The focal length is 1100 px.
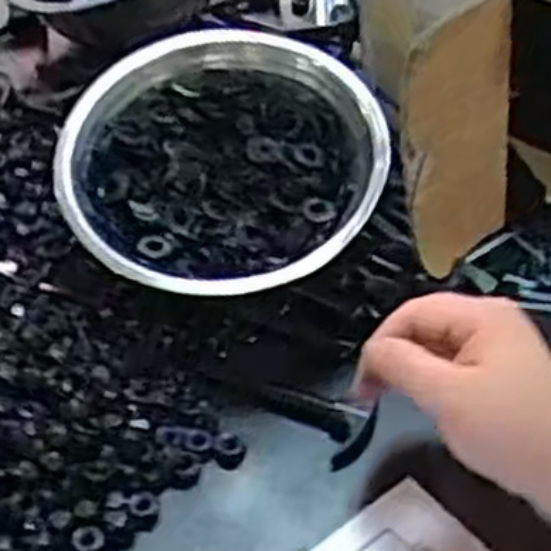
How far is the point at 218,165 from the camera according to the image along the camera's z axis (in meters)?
0.674

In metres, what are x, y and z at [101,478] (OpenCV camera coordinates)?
(-0.090, 0.105, 0.579)

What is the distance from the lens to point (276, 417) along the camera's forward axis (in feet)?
2.032

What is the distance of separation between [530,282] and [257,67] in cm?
22.0

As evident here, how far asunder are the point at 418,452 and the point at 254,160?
0.683 feet

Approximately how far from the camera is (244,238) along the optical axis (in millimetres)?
658

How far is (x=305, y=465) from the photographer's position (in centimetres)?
60.0

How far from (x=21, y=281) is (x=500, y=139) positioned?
0.302 m

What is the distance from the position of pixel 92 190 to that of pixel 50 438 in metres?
0.151

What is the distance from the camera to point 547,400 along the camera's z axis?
49.5 cm

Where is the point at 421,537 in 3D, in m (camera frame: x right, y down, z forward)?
(0.075, 0.135, 0.558)

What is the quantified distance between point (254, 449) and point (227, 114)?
0.705 ft

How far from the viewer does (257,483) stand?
593 millimetres

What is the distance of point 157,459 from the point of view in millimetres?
593

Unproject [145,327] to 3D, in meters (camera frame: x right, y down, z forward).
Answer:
(-0.075, 0.031, 0.646)

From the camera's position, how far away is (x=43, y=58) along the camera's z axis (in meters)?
0.879

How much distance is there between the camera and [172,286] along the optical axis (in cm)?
60.1
